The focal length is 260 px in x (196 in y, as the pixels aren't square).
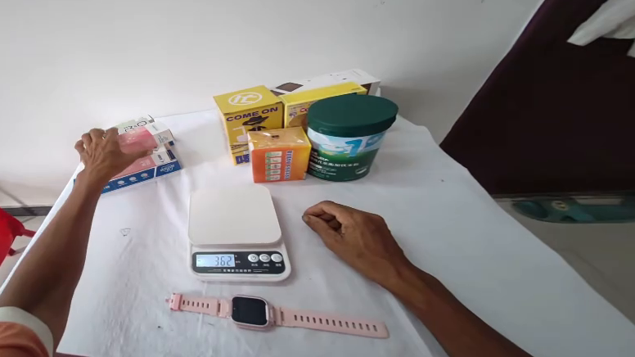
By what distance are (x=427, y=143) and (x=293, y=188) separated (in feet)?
0.818

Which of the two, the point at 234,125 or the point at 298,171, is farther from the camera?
the point at 298,171

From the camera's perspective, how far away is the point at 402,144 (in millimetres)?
609

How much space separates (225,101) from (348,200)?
0.291 metres

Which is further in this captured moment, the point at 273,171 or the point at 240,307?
the point at 273,171

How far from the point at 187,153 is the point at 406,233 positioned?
40.1 centimetres

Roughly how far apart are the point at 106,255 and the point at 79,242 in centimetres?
12.1

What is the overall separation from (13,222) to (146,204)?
33.22 inches

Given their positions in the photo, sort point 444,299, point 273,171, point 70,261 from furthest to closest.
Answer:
point 273,171, point 444,299, point 70,261

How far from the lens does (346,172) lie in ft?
1.666

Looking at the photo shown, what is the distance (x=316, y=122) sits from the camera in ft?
1.391

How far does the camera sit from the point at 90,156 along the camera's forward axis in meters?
0.322

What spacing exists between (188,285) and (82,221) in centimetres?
18.8

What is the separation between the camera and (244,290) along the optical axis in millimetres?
357

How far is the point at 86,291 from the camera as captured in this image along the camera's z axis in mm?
297

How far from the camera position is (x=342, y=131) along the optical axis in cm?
42.3

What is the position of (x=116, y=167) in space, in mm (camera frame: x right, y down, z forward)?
(-279, -19, 327)

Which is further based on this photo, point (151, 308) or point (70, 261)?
point (151, 308)

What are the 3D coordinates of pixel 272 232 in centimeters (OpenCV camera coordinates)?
(-5.4, 10.0, 39.7)

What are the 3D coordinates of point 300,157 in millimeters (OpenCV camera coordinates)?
(-22, -42, 464)

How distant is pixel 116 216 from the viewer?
39.5 cm

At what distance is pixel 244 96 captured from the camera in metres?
0.460

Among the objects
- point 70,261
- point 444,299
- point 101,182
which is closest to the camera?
point 70,261
